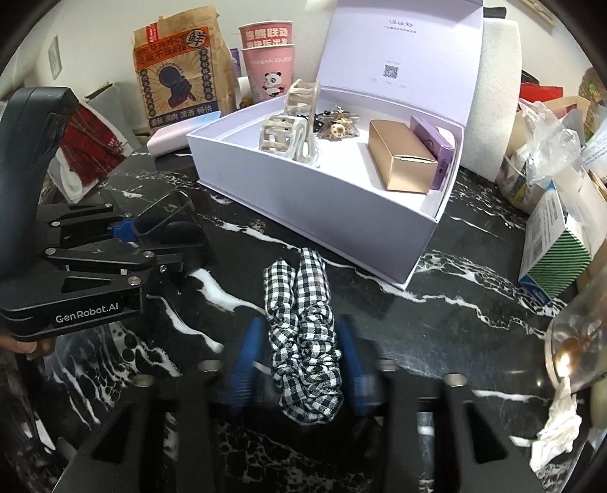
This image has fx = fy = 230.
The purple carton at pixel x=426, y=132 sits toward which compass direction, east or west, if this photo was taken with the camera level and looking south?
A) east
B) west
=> B
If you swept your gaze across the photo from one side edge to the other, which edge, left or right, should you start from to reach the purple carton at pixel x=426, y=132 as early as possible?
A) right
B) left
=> A
